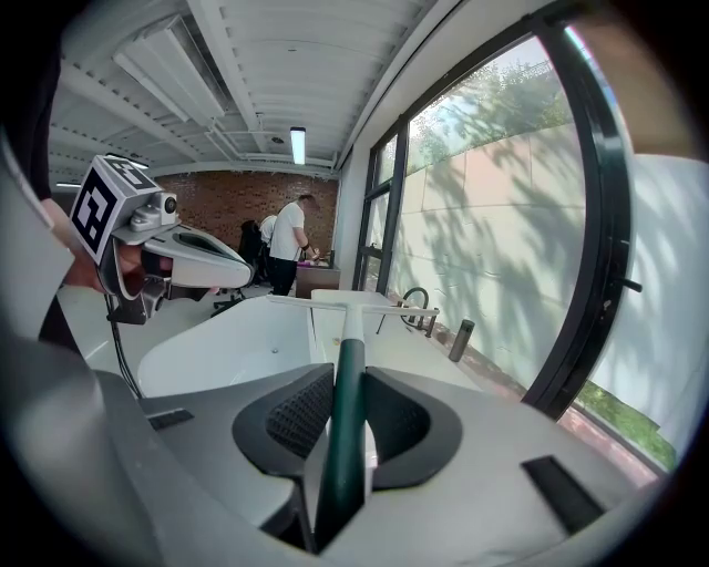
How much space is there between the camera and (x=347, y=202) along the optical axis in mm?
2625

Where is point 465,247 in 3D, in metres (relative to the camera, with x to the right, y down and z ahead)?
(0.731, -0.221, 0.948)

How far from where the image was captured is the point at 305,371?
0.096 meters

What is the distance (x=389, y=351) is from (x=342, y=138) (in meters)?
3.750

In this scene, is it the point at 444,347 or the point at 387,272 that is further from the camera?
the point at 387,272

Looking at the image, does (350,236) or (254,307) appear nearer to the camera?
(254,307)

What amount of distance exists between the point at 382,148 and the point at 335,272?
2.145m

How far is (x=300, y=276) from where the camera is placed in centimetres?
185.2

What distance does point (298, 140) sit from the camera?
7.997ft

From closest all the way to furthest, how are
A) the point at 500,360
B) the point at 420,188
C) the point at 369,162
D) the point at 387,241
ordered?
the point at 500,360 → the point at 420,188 → the point at 387,241 → the point at 369,162

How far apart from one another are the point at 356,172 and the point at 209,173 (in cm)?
405.1

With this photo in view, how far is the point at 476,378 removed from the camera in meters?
0.654

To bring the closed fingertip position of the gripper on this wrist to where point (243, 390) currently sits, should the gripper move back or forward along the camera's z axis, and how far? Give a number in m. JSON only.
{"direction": "back", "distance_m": 0.045}

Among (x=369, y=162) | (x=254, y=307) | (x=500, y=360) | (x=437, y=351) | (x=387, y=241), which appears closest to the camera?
(x=500, y=360)

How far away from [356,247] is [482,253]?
2141 mm

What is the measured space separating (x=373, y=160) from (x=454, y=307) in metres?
2.608

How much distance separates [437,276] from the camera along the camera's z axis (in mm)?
1193

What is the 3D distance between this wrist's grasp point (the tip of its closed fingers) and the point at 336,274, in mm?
1788

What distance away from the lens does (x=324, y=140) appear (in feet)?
9.228

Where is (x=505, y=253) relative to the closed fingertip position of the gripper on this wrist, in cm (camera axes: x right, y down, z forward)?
(80.9, -20.3, 58.3)

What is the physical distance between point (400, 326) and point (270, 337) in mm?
964

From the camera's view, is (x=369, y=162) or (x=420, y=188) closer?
(x=420, y=188)

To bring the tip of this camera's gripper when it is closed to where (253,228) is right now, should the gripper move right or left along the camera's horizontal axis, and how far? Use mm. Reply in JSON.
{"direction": "left", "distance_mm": 1592}

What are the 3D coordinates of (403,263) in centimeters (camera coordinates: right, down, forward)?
(51.8, -18.8, 163.7)

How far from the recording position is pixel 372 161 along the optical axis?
2412mm

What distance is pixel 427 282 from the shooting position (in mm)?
1291

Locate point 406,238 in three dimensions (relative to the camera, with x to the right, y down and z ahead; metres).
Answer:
(0.544, -0.437, 1.625)
